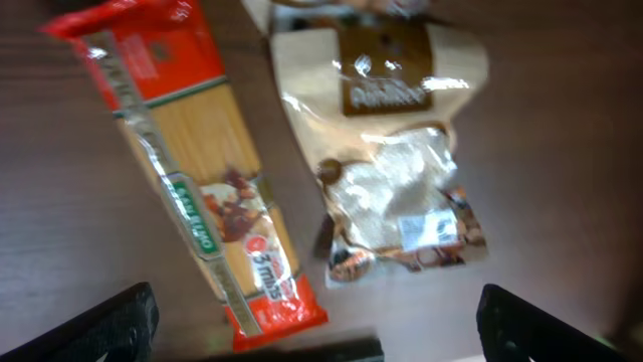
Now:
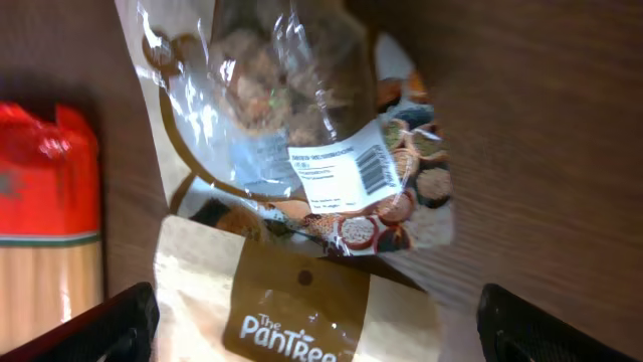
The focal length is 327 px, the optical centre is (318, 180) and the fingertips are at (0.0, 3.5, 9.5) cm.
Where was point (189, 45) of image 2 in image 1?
out of view
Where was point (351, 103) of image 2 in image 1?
out of view
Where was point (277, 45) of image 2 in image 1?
out of view
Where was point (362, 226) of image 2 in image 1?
out of view
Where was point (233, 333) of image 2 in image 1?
[349, 106]
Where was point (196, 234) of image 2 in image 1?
[299, 41]
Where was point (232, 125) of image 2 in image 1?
out of view
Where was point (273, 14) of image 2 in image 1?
out of view
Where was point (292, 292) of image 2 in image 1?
[380, 54]
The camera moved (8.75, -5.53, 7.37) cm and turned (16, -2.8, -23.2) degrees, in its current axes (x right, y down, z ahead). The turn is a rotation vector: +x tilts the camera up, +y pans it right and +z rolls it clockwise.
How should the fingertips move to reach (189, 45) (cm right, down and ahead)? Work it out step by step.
Same point in image 1: out of view, so can't triangulate
Estimated depth ≈ 15.4 cm
Right of the camera = (x - centre x) × depth / focal length = (189 - 318) × 15.4 / 327 = -6.1 cm
Down from the camera = (y - centre y) × depth / focal length = (45 - 180) × 15.4 / 327 = -6.4 cm
Offset = (right, down, depth) - fingertips = (-6.1, -6.4, 15.4) - (0.0, 3.5, 9.5) = (-6.1, -9.9, 5.9) cm
Between the fingers? no
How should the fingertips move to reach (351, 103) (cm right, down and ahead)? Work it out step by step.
Same point in image 1: out of view, so can't triangulate
Estimated depth ≈ 13.9 cm
Right of the camera = (x - centre x) × depth / focal length = (351 - 318) × 13.9 / 327 = 1.4 cm
Down from the camera = (y - centre y) × depth / focal length = (103 - 180) × 13.9 / 327 = -3.3 cm
Offset = (right, down, depth) - fingertips = (1.4, -3.3, 13.9) - (0.0, 3.5, 9.5) = (1.4, -6.8, 4.4) cm
Between the fingers? no
